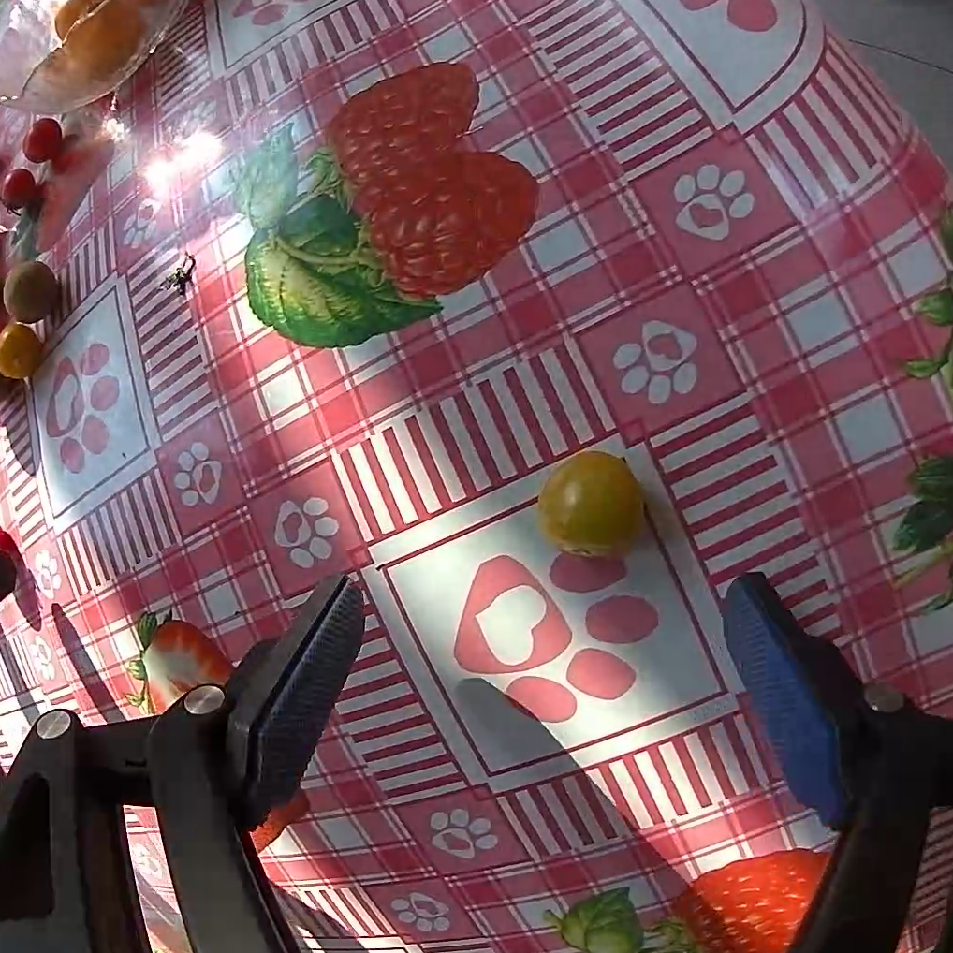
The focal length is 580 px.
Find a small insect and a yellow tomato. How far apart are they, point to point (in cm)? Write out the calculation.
Small insect: pixel (181, 275), depth ~ 14.4 cm
Yellow tomato: pixel (589, 501), depth ~ 11.2 cm
Gap in the image plane ~ 13.2 cm
Depth gap = 14.4 - 11.2 = 3.2 cm
Distance = sqrt(gap in the image plane**2 + depth gap**2) = sqrt(13.2**2 + 3.2**2) = 13.6 cm
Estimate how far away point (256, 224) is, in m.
0.143
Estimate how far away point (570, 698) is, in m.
0.125
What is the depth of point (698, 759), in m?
0.119
